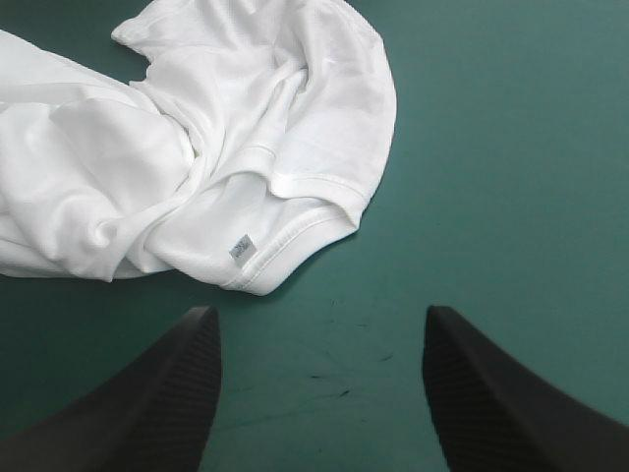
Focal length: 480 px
Q: What is the separation between the fingertips and the small label at <241, 249>?
Options: 5 inches | 3 inches | 8 inches
A: 8 inches
Q: The T-shirt at <198, 147>, relative to the gripper: left side or right side?
Options: left | right
A: left
Q: Would the hand remain short of the T-shirt at <198, 147> following a 20 inches forward move along its axis?
Options: Yes | No
A: No
